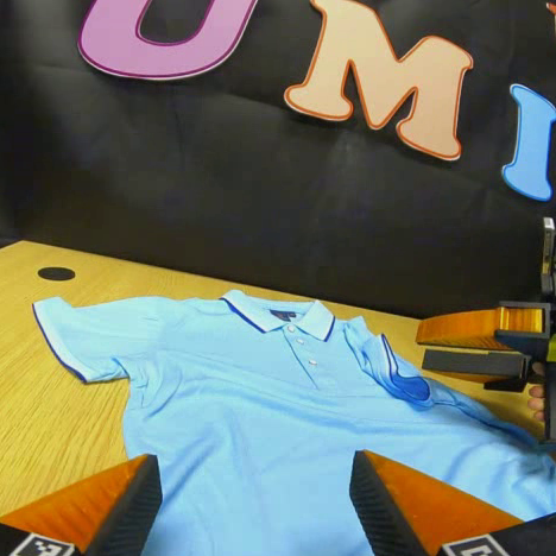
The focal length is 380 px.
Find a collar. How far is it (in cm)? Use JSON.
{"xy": [316, 320], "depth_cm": 52.9}
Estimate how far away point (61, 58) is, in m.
0.428
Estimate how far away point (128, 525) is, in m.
0.094
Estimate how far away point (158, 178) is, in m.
0.543
